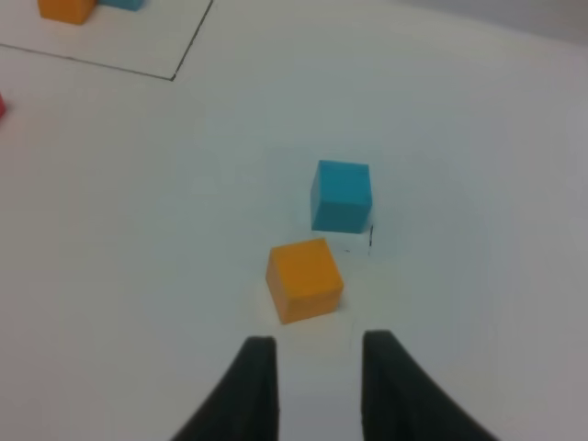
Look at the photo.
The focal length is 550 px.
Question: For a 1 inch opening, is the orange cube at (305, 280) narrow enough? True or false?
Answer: False.

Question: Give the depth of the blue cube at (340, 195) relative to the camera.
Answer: About 16.3 inches.

